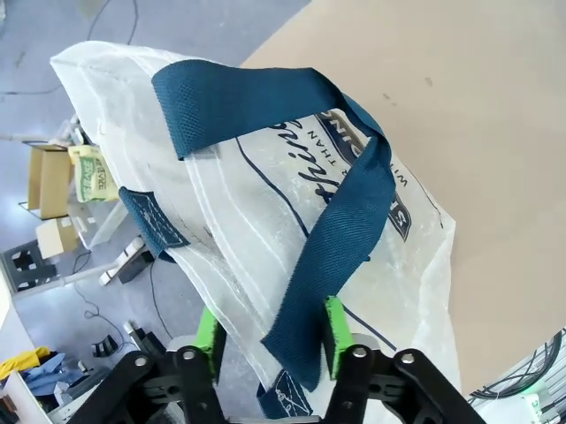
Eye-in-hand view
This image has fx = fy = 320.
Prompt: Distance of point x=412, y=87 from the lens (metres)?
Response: 0.355

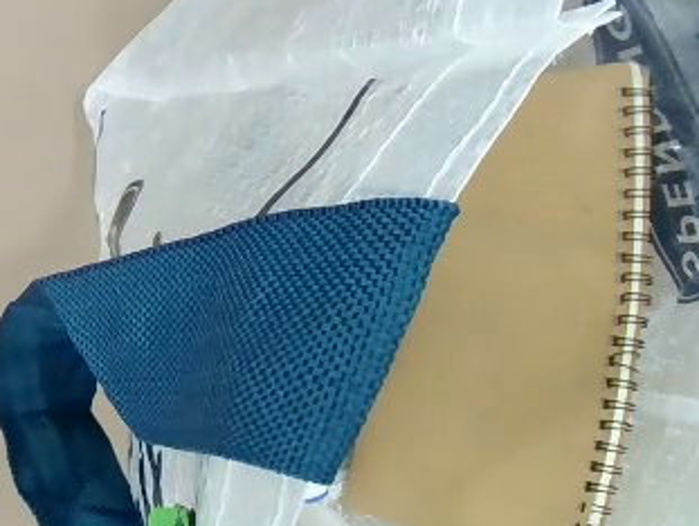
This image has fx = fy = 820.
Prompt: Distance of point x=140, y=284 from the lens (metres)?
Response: 0.127

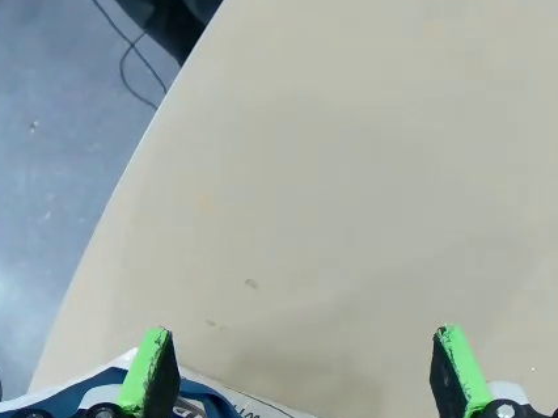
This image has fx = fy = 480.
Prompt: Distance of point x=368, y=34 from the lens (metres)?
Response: 0.488

